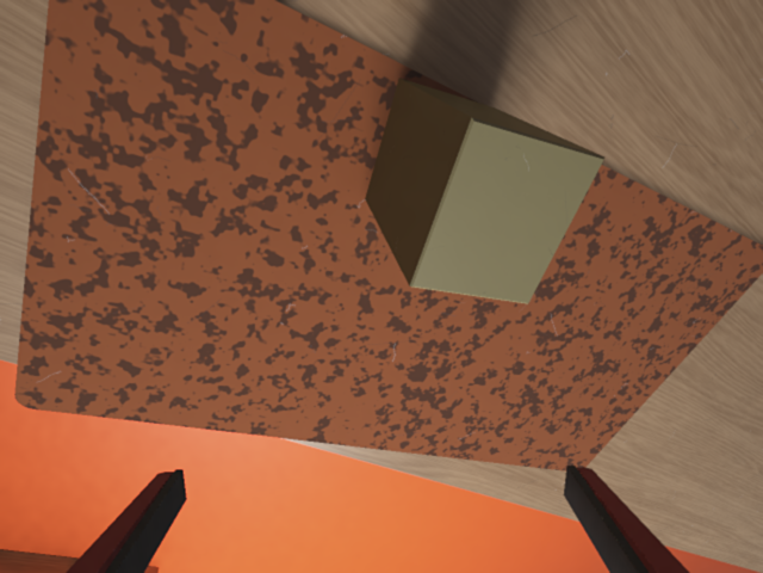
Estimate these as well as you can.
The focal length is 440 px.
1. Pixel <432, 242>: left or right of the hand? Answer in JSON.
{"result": "right"}
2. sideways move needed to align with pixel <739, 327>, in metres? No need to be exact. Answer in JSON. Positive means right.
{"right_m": 0.31}
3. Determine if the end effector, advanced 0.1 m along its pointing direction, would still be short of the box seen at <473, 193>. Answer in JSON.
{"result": false}
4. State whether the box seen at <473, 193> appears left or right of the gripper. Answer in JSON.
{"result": "right"}
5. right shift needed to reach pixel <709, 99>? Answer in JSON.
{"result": true}
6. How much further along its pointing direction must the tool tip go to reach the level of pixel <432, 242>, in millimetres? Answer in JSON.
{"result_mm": 65}
